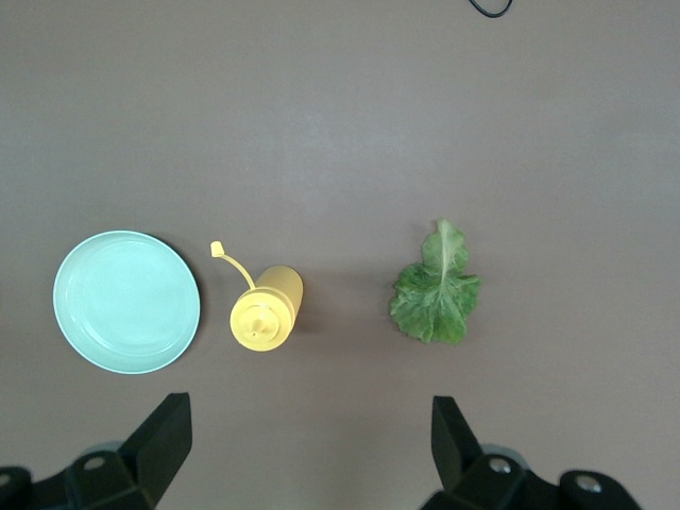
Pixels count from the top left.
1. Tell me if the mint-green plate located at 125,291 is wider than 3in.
Yes.
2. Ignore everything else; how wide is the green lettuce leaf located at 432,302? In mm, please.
107mm.
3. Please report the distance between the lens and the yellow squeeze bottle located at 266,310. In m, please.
0.395m.
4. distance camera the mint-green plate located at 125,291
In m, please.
0.563m.
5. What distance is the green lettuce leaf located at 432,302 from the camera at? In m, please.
0.555m.
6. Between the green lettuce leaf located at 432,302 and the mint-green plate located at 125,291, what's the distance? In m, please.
0.421m.
